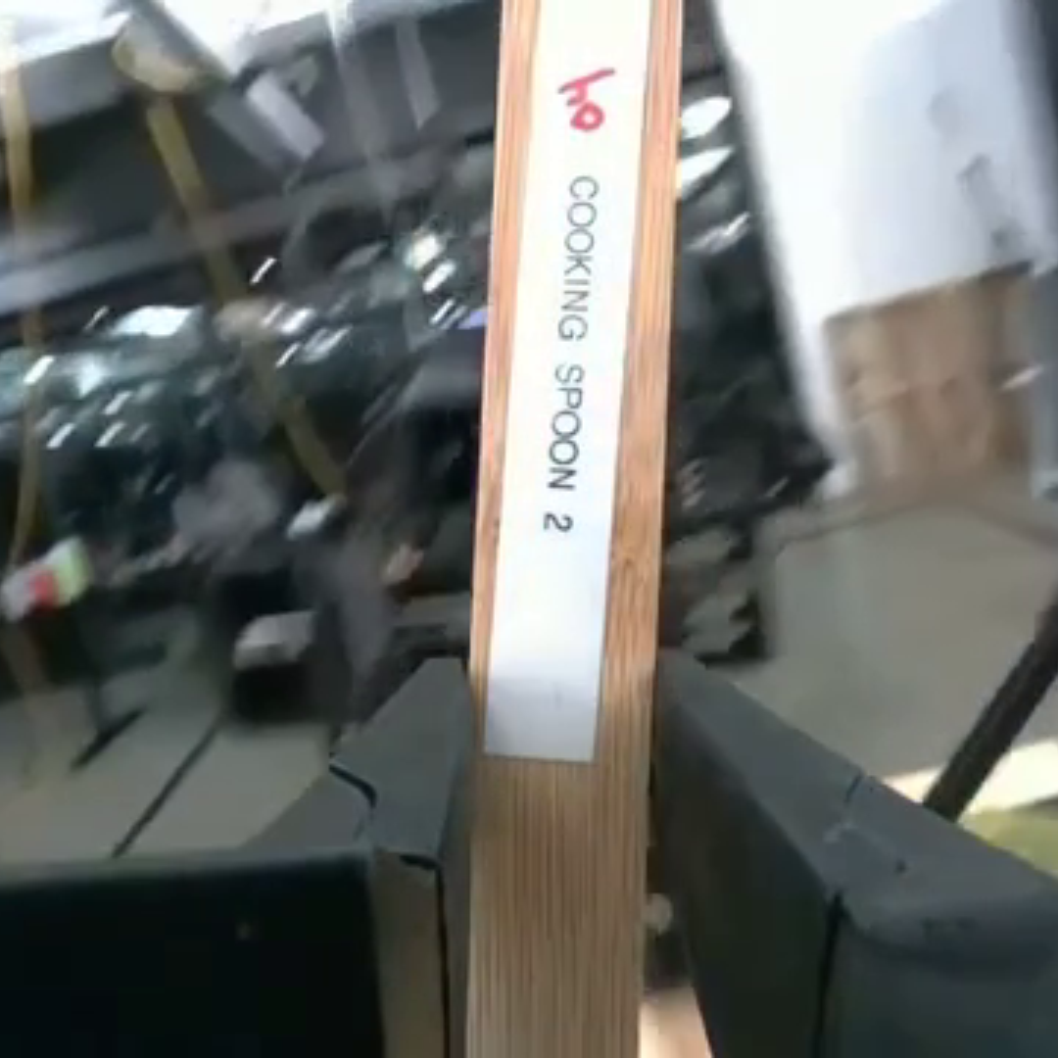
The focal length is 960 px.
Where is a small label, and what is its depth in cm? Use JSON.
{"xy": [568, 310], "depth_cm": 10.9}
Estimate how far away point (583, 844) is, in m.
0.105
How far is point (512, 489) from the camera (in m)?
0.108
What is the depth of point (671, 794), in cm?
9.9
